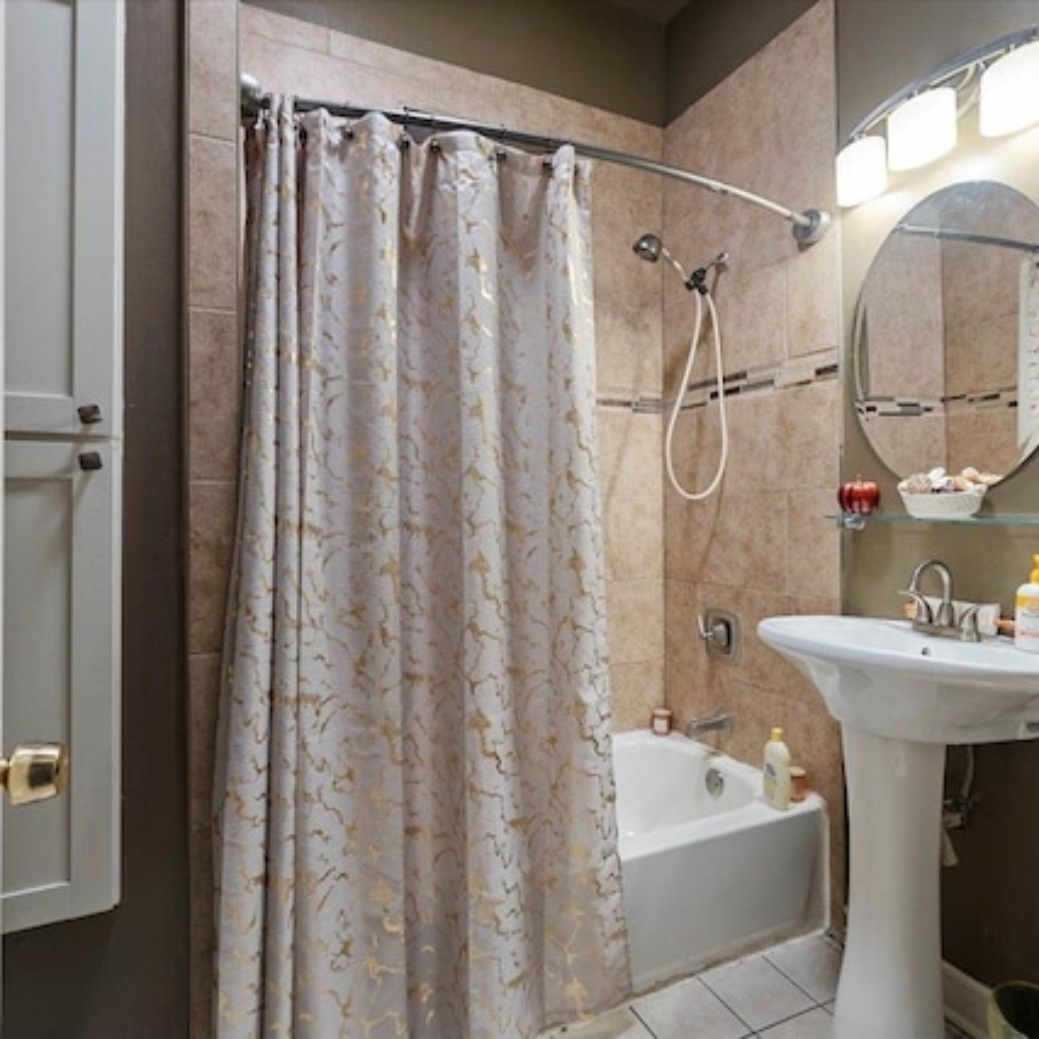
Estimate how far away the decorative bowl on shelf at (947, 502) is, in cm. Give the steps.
Endpoints: (902, 504), (982, 504)
Physical span ≈ 17.4 cm
Apparent span = 982 - 902 = 80 px
Focal length ≈ 680 px
Distance from the camera = focal length * physical span / apparent span = 680 * 17.4 / 80 = 147.9 cm
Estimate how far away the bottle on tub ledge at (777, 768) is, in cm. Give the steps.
Endpoints: (777, 727), (777, 809)
Physical span ≈ 22.2 cm
Apparent span = 809 - 727 = 82 px
Distance from the camera = focal length * physical span / apparent span = 680 * 22.2 / 82 = 184.1 cm
